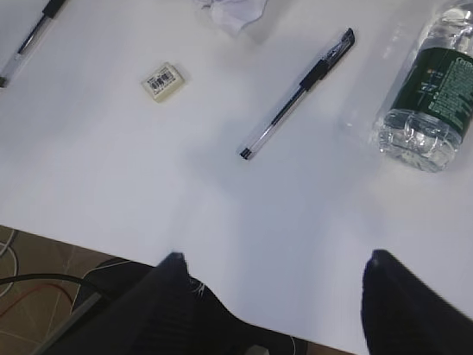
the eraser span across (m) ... 0.03
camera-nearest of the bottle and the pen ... bottle
